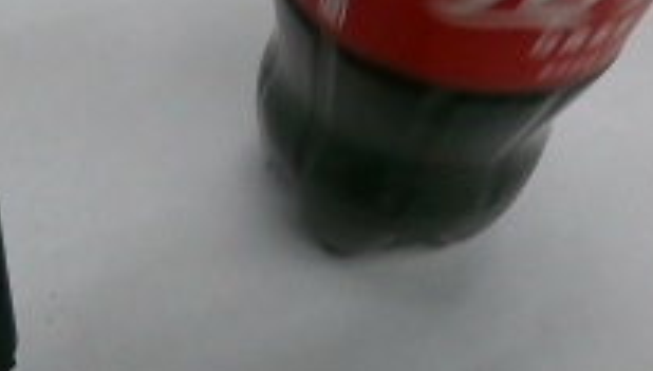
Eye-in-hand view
Q1. How much distance separates the camera from the spot at (11, 30)?
A1. 18.2 cm

Q2. How far is the spot at (220, 96) from where the picture was taken?
A2. 18.1 cm

Q3. depth from camera for the spot at (160, 267)
A3. 15.3 cm

